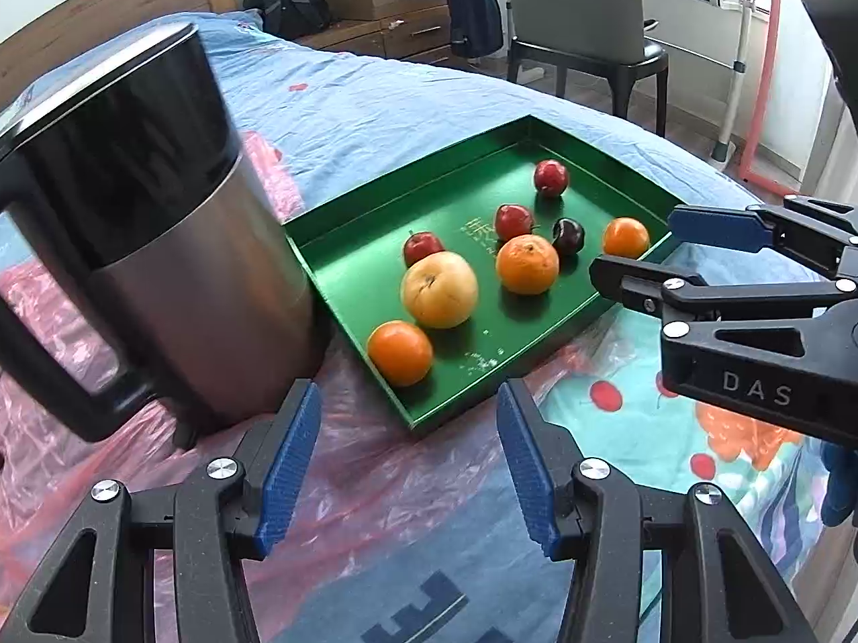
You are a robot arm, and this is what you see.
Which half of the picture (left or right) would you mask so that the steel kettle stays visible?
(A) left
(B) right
(B)
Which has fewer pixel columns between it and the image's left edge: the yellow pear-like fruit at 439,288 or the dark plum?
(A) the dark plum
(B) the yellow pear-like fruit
(B)
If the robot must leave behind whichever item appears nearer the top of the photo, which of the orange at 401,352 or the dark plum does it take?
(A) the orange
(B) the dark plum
(A)
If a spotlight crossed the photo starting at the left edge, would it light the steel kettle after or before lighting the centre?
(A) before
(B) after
(A)
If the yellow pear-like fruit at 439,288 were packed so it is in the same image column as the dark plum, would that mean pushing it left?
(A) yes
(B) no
(B)
